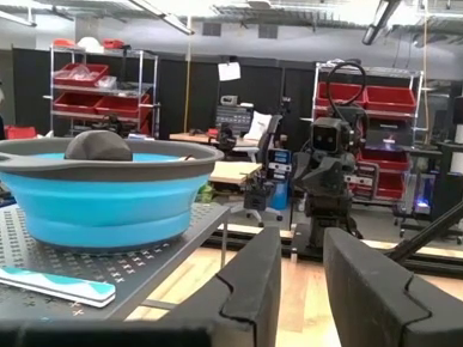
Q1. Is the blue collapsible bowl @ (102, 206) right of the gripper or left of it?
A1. Left for the blue collapsible bowl.

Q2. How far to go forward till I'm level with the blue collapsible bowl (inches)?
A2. Still 6.3in.

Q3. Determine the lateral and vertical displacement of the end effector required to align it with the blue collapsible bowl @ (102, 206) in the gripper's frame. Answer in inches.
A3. Go 5.2in left and 2.3in down.

